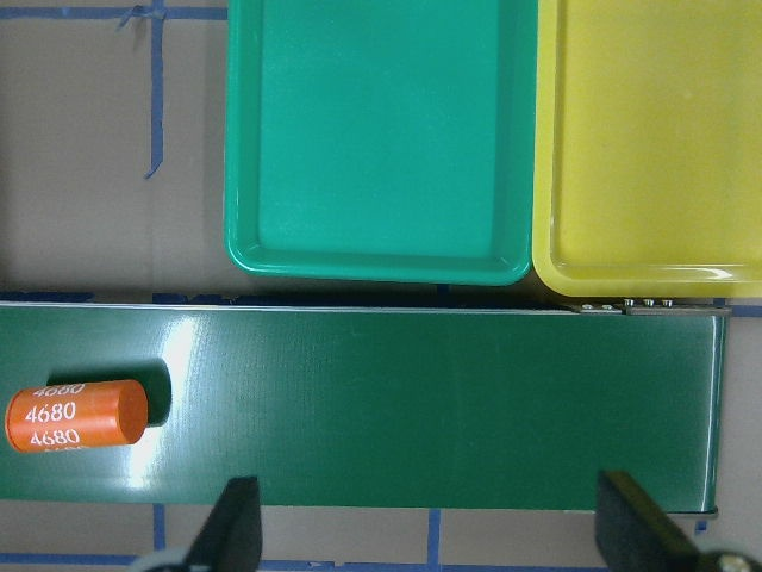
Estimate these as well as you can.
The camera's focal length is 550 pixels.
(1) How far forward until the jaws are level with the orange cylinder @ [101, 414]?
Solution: ~22.1 centimeters
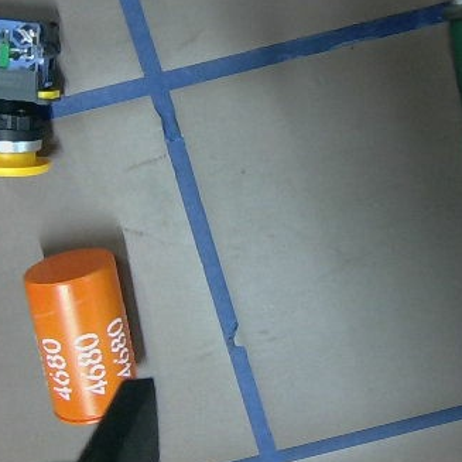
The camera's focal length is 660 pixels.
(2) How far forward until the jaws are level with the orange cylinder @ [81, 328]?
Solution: ~16.6 centimeters
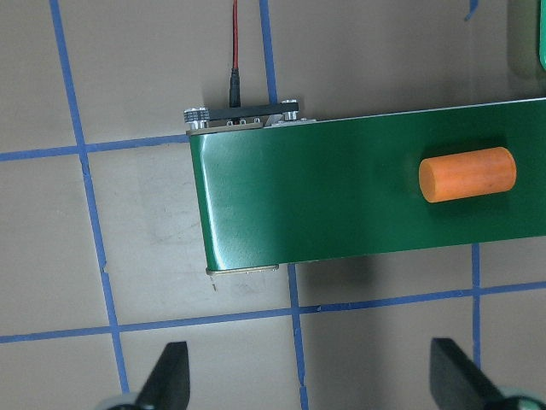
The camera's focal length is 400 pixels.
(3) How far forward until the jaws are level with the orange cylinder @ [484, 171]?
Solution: ~23.8 centimeters
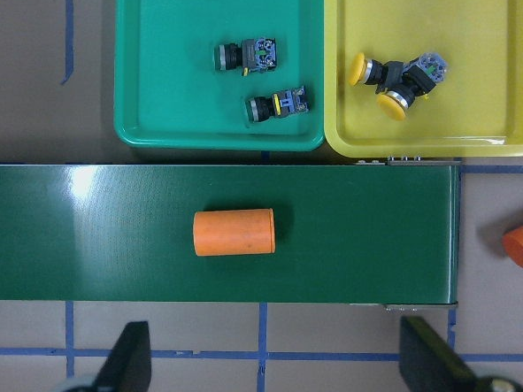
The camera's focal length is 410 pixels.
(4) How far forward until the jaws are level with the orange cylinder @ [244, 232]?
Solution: ~25.6 centimeters
